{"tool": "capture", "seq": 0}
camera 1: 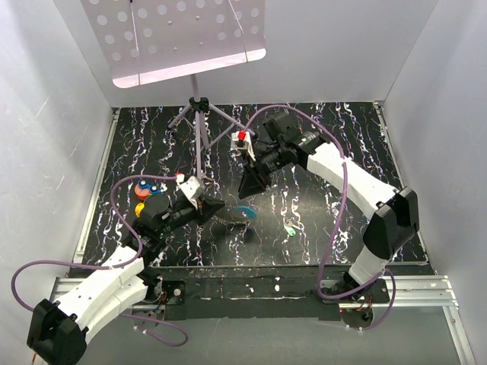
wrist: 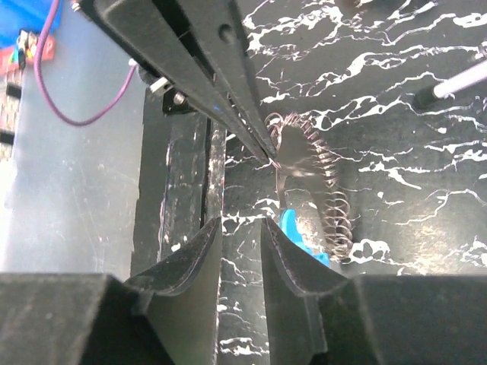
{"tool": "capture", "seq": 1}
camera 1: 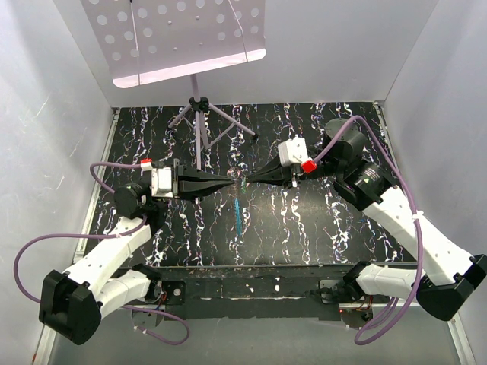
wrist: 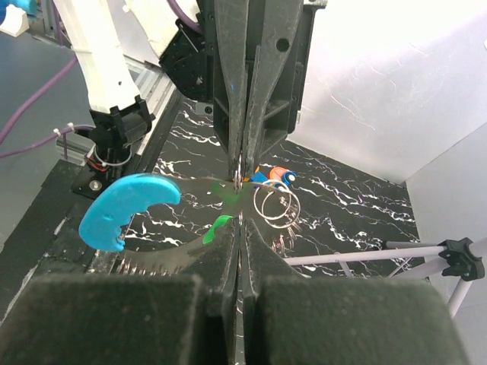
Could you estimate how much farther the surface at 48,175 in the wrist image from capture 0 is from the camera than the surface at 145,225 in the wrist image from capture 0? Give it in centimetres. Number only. 12.7
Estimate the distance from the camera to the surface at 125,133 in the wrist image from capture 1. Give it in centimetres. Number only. 46.9
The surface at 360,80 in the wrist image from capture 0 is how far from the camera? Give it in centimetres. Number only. 35.3
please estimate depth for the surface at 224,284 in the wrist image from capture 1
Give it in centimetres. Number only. 7.0
